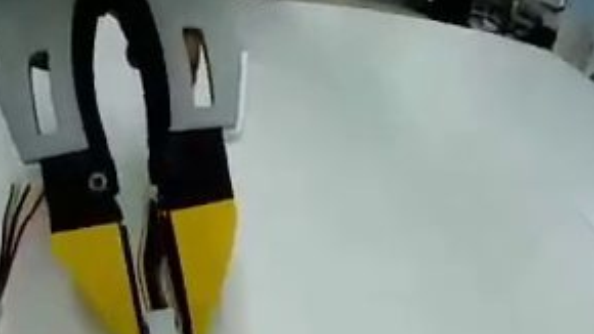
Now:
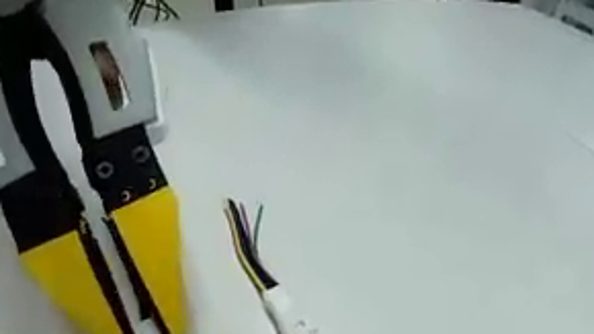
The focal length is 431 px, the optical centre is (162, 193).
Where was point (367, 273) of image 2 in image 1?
[288, 321]
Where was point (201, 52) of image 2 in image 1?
hidden
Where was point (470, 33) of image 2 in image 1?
[492, 70]
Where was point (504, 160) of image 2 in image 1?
[494, 217]
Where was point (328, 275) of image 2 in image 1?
[241, 314]
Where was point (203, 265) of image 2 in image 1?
hidden
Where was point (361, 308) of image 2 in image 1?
out of view
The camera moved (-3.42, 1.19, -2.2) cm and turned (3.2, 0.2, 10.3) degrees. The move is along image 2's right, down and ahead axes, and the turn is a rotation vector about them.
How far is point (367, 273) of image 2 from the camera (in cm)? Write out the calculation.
In image 1: (288, 321)
Lens distortion: too large to triangulate
Depth: about 17.0 cm
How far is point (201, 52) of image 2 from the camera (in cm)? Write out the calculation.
In image 1: hidden, so can't triangulate
Depth: about 42.9 cm
